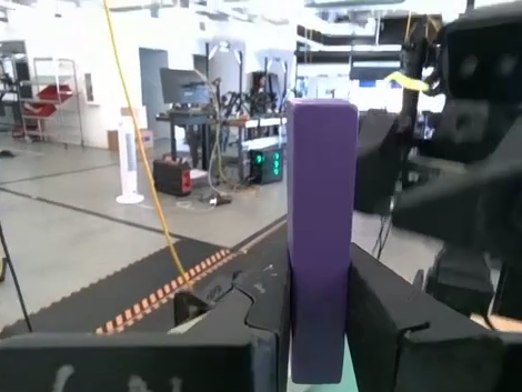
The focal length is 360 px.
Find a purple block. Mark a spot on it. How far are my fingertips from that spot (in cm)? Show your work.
Where the fingertips would meet: at (313, 266), depth ~ 11.0 cm
Purple block: at (323, 120), depth ~ 8.0 cm
Ahead = object depth - fingertip depth = 8.0 - 11.0 = -3.0 cm
Right of the fingertips ~ -0.1 cm
Down from the fingertips ~ -3.7 cm
Total distance = sqrt(ahead**2 + right**2 + down**2) = sqrt((-3.0)**2 + (-0.1)**2 + (-3.7)**2) = 4.8 cm
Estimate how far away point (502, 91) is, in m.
0.179
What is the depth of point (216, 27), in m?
5.198
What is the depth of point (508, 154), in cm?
14.2
